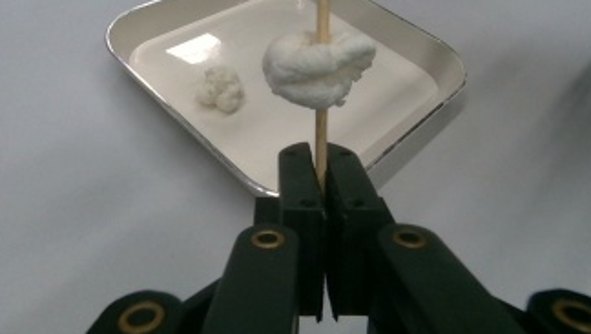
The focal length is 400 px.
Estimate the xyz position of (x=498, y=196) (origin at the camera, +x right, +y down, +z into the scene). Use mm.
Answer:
(93, 13, 188)

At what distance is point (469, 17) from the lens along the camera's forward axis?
0.952 feet

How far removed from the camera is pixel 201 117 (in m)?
0.186

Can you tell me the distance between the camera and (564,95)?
9.67 inches

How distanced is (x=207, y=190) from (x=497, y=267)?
122 millimetres

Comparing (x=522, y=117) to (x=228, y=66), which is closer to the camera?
(x=228, y=66)

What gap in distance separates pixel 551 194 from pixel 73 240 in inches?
8.25

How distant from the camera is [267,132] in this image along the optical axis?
7.36 inches

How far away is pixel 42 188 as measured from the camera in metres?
0.152

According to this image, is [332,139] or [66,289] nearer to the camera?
[66,289]

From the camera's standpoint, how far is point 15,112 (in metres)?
0.173

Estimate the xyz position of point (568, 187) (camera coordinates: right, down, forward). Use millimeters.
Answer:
(131, 10, 198)

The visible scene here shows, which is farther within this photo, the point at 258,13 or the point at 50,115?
the point at 258,13

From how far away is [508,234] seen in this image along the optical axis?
0.175 m

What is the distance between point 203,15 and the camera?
0.235 m

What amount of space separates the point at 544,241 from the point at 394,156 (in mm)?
72

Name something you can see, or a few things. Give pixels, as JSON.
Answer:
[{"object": "thin wooden skewer", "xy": [320, 17]}]

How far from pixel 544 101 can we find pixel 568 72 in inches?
1.73
